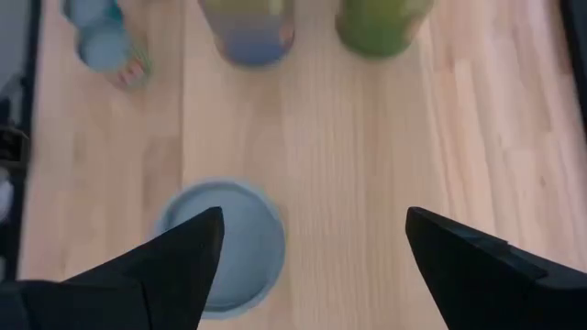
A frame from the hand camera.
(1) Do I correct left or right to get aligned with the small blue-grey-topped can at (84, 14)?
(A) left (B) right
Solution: A
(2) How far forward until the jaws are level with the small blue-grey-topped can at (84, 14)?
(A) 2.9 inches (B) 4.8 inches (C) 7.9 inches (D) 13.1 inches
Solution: D
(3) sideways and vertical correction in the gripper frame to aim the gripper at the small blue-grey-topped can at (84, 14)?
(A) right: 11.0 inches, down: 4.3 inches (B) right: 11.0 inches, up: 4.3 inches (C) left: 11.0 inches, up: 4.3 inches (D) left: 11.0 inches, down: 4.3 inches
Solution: C
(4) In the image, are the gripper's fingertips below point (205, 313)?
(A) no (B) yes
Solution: A
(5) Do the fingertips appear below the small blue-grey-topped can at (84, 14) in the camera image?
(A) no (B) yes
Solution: B
